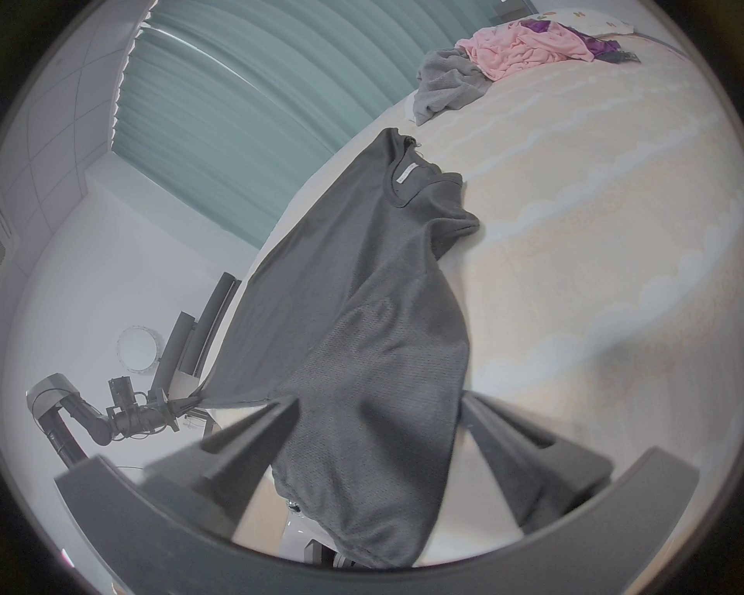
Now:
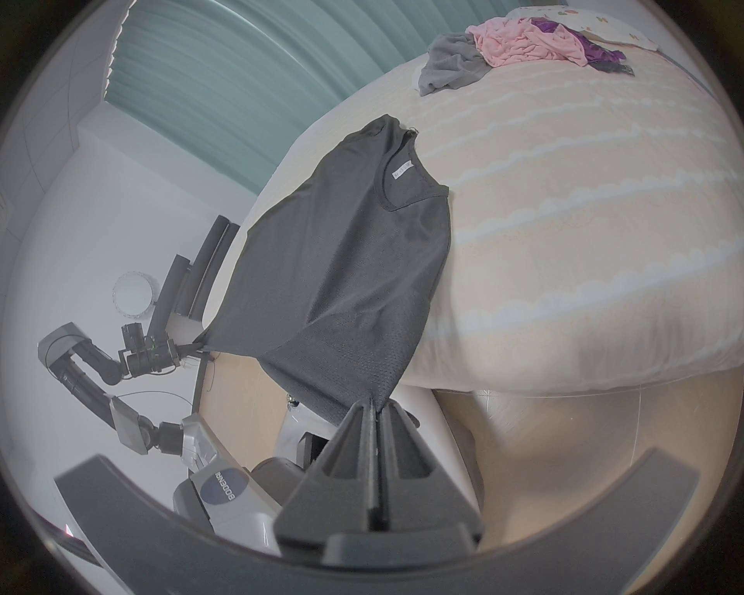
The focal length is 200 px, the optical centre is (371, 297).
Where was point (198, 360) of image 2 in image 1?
[203, 420]
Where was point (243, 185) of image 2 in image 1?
[246, 241]
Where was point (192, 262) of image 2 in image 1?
[197, 319]
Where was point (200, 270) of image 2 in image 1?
[205, 327]
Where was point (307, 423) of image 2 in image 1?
[312, 531]
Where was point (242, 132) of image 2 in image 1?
[243, 189]
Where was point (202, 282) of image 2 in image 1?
[207, 340]
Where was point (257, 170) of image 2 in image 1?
[261, 226]
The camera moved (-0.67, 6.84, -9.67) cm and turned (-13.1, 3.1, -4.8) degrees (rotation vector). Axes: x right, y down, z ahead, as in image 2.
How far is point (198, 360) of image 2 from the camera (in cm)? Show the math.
Match in image 1: (203, 420)
Lens distortion: too large to triangulate
Depth by eye: about 181.1 cm
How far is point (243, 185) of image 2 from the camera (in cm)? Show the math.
Match in image 1: (246, 241)
Lens distortion: too large to triangulate
Depth by eye: about 209.7 cm
